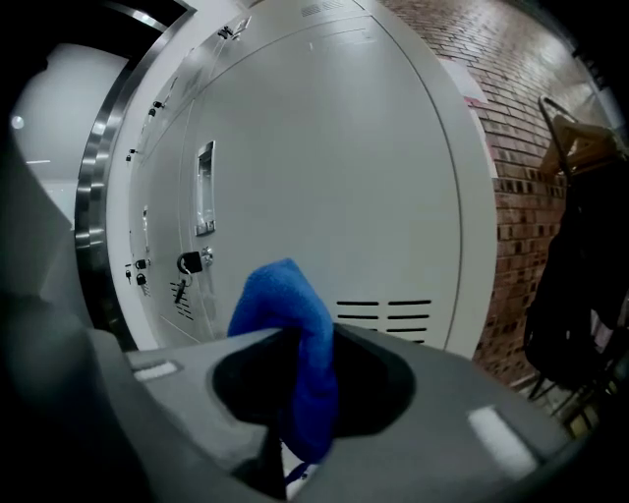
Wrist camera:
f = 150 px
From where the picture was taken, the spot at pixel [259, 256] is about 12 cm away.
The picture puts the cabinet door near [323, 166] at a depth of 9 cm.
The camera's distance to the spot at pixel [417, 196] comes out to 8 cm.
From the cabinet door near [323, 166] to the spot at pixel [350, 241] it is 5 cm.
The spot at pixel [350, 241] lies at roughly 10 cm from the camera.
From where the picture was taken, the spot at pixel [292, 192] is about 10 cm away.
